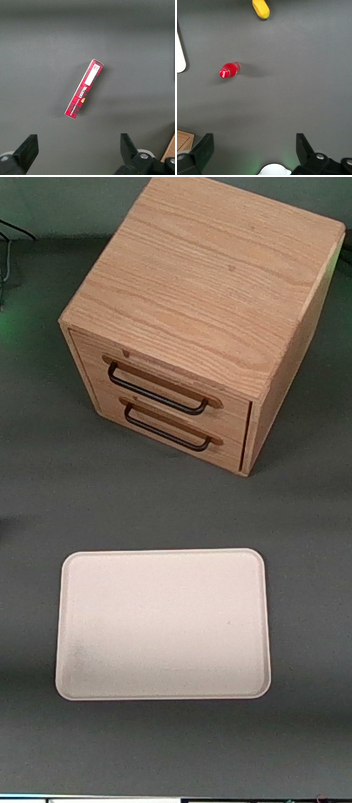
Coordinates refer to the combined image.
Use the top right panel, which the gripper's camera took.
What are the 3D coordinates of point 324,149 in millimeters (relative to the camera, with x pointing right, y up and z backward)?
(306, -318, -718)

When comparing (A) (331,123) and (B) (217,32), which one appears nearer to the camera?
(B) (217,32)

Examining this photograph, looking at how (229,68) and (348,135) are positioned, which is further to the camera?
(348,135)

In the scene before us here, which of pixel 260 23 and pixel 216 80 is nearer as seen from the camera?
pixel 260 23

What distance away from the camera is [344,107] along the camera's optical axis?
67.3 centimetres

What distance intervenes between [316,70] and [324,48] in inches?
3.87

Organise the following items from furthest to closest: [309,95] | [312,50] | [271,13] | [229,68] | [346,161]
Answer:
[309,95] → [312,50] → [271,13] → [229,68] → [346,161]

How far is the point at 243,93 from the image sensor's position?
62.7cm

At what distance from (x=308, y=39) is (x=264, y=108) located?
1.174ft

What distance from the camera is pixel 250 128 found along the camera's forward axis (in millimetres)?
666

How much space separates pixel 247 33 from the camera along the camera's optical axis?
0.573 m

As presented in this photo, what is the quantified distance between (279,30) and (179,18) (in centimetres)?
40.2

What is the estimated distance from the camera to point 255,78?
61.6cm

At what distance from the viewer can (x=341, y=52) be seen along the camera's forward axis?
615 millimetres

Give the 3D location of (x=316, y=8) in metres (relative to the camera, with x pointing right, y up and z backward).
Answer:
(0.212, 0.322, -0.569)

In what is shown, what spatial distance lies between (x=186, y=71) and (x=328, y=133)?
0.723m

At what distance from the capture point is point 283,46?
59.3 cm

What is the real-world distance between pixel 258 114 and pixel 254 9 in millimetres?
447

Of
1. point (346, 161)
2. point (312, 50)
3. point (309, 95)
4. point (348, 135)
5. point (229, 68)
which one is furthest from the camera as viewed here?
point (348, 135)

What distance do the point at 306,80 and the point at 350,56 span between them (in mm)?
216

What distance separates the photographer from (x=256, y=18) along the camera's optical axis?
56.3 centimetres

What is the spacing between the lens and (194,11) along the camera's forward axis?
54.3cm

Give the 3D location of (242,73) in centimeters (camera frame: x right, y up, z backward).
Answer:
(-9.4, 5.9, -60.7)
